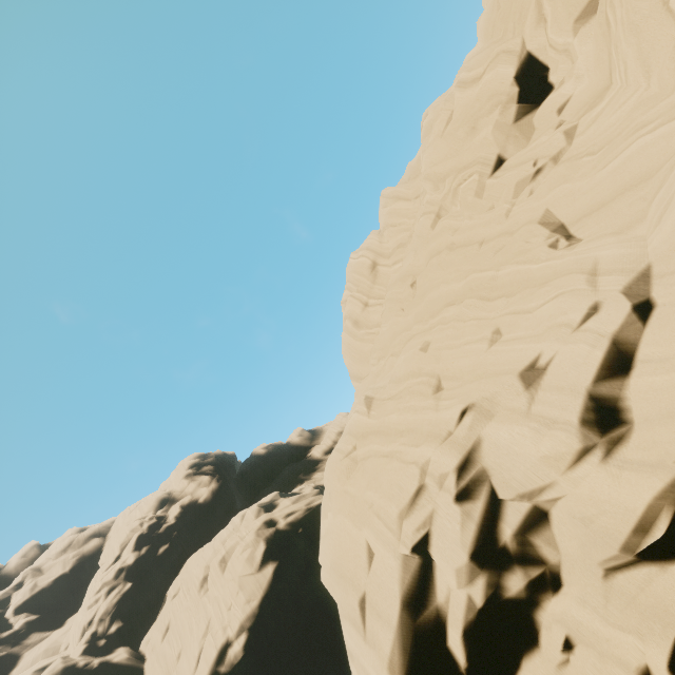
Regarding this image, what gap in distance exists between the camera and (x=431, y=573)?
959cm

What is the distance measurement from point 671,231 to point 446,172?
11.4 metres

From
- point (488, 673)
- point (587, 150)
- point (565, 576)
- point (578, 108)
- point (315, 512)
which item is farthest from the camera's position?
point (315, 512)

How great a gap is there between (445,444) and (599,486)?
338 cm

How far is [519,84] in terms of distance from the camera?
14844 millimetres

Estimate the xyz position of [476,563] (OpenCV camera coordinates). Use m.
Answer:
(3.55, 5.79, 8.63)

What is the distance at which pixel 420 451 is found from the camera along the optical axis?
31.9 feet

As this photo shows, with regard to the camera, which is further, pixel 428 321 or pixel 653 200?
pixel 428 321

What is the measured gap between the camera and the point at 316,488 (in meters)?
62.2

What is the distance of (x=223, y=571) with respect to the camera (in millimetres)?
46688

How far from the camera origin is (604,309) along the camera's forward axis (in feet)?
28.6

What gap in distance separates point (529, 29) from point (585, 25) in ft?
8.35

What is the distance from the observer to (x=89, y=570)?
66.8 meters

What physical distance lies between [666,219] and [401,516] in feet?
34.9

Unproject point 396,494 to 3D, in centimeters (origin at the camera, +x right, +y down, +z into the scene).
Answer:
(170, 455, 981)

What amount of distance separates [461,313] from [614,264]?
4.87 metres

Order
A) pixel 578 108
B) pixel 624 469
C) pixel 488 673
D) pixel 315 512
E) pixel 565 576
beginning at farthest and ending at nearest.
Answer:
pixel 315 512 → pixel 578 108 → pixel 488 673 → pixel 565 576 → pixel 624 469

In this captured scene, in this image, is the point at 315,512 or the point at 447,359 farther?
the point at 315,512

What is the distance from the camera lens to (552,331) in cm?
940

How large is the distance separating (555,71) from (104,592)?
80.2 m

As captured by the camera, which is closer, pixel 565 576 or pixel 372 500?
pixel 565 576

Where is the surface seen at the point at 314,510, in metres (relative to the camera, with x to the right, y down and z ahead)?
(-3.51, 26.86, 52.25)

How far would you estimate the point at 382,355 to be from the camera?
18938 mm
